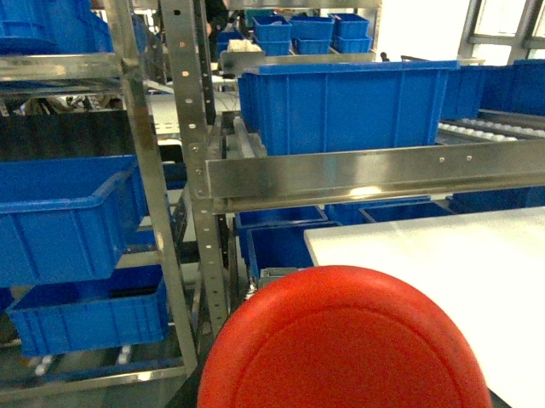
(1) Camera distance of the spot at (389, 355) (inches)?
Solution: about 2.6 inches
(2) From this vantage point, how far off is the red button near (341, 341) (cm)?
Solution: about 7.0 centimeters
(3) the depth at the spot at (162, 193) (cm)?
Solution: about 68.9 centimeters
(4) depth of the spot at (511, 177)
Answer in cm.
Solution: about 65.6 centimeters
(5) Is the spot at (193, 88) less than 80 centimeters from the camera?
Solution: yes
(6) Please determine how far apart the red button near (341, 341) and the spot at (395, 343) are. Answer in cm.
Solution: about 1.1 centimeters
